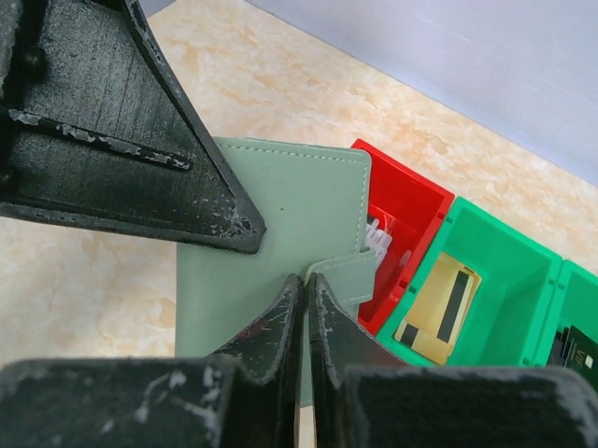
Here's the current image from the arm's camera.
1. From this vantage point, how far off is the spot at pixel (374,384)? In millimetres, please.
Looks like 32 mm.
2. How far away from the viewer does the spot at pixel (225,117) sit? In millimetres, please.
Around 530 mm.
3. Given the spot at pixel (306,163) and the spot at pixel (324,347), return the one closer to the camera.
That's the spot at pixel (324,347).
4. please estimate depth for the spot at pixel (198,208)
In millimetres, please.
Maybe 129 mm.
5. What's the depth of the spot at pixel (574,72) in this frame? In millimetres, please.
Looks like 481 mm.
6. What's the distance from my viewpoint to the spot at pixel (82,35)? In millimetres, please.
About 107 mm from the camera.
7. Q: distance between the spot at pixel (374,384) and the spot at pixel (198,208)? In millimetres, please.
approx 106 mm
